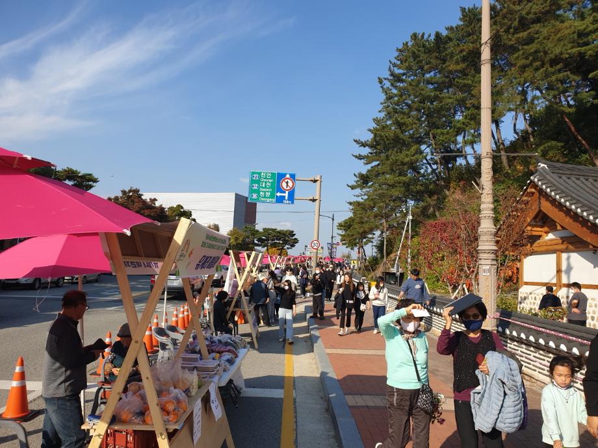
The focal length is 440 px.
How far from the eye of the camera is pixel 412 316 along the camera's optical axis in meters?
4.22

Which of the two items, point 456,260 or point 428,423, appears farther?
point 456,260

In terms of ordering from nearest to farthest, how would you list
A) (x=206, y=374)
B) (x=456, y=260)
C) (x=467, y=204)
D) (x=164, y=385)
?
(x=164, y=385), (x=206, y=374), (x=456, y=260), (x=467, y=204)

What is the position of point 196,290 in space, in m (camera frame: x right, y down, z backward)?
(-4.57, 2.97, -19.75)

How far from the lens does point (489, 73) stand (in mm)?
8578

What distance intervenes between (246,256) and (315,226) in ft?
29.8

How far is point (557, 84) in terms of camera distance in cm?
2052

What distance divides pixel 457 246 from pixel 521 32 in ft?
49.3

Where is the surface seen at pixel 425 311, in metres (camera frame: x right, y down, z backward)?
(1.14, 0.79, -3.98)

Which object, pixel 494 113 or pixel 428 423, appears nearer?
pixel 428 423

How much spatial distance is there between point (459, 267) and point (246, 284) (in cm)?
776

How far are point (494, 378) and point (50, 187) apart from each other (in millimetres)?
3684

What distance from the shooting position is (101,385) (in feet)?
16.0

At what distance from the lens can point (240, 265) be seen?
14219 mm

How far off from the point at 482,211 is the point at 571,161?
60.3ft

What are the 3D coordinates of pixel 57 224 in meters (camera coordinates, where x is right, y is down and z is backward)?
(-1.49, 0.00, -2.72)

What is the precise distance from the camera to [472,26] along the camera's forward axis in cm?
2742

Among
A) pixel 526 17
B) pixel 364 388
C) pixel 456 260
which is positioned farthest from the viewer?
pixel 526 17

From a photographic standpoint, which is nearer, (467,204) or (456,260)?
(456,260)

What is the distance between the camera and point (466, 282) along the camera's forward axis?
15500mm

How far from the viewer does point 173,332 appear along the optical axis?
7.93 metres

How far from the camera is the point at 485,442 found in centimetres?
383

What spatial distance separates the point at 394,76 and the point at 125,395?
118 feet
